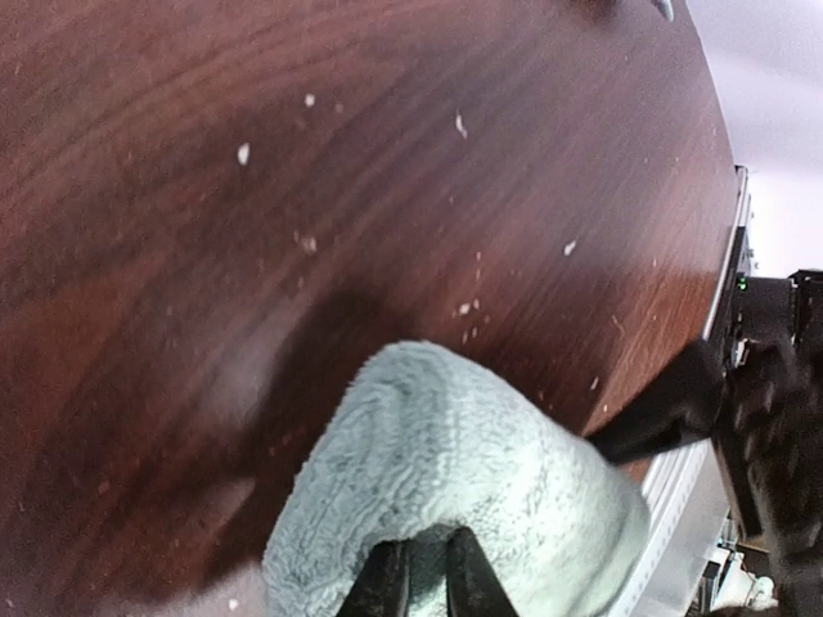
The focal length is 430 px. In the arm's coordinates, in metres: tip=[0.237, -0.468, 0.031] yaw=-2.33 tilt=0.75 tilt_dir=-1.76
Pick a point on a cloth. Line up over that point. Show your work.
Cloth: at (432, 449)
Where the gripper would land: (371, 507)
Gap right in the image ≈ -0.008 m (as if seen from straight overhead; perspective puts the point's pixel right of the landing spot)
Gap up in the image ≈ 0.031 m
Image right, in the arm's axes = (cos(yaw), sin(yaw)) = (cos(-2.33), sin(-2.33)) = (-0.688, -0.725)
Image up, in the arm's axes = (-sin(yaw), cos(yaw)) = (0.725, -0.688)
Move = gap right · image right + gap up · image up = -0.008 · (-0.688, -0.725) + 0.031 · (0.725, -0.688) = (0.028, -0.016) m
New position = tip + move = (0.237, -0.468) + (0.028, -0.016) = (0.265, -0.484) m
Distance to move = √(0.028² + (-0.016)²) = 0.032 m
Lined up to begin with (within 0.02 m)? 0.032 ≥ 0.02, so no
